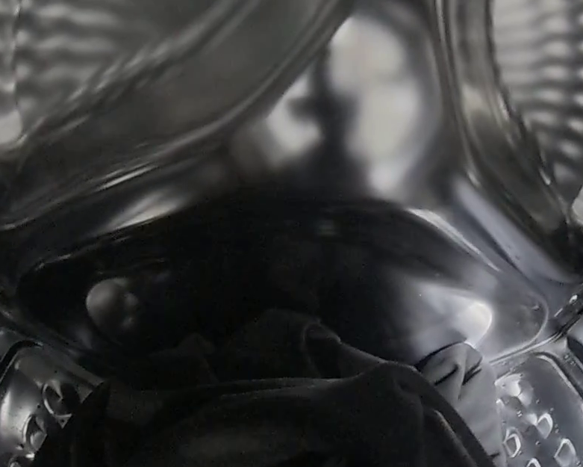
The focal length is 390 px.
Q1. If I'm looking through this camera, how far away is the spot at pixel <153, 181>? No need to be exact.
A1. approx. 7 in

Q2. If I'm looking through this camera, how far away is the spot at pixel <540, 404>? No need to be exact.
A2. approx. 10 in

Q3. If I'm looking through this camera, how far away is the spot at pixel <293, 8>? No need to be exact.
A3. approx. 5 in

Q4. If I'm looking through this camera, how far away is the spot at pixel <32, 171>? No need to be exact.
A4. approx. 7 in

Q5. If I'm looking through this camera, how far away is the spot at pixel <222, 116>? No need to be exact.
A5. approx. 6 in

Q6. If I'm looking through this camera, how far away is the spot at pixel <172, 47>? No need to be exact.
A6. approx. 6 in

